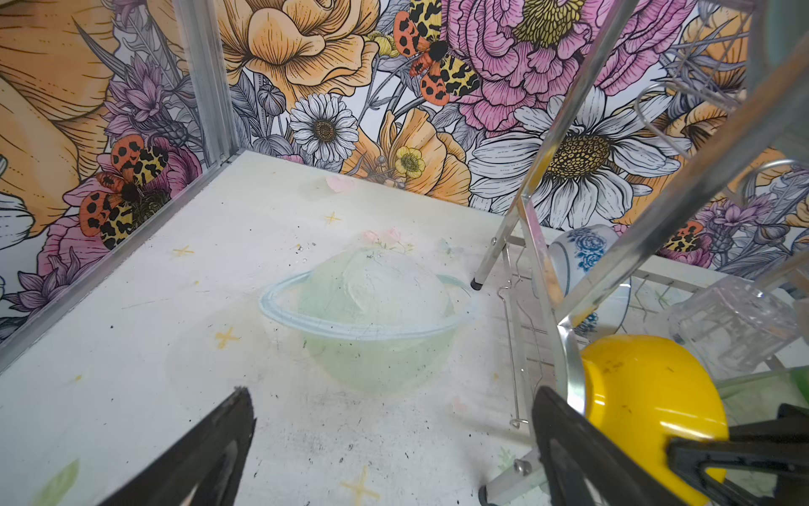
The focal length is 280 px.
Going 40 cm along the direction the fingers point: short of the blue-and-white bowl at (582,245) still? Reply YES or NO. NO.
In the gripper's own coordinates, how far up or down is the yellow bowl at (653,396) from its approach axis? It's 7.8 cm down.
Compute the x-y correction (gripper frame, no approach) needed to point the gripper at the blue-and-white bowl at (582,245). Shift 19.2 cm right and 4.1 cm down.
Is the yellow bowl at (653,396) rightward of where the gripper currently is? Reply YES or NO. YES.
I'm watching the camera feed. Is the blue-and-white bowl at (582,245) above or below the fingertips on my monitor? In the shot, the blue-and-white bowl at (582,245) is above the fingertips.
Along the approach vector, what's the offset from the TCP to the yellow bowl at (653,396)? 6.0 cm ahead.
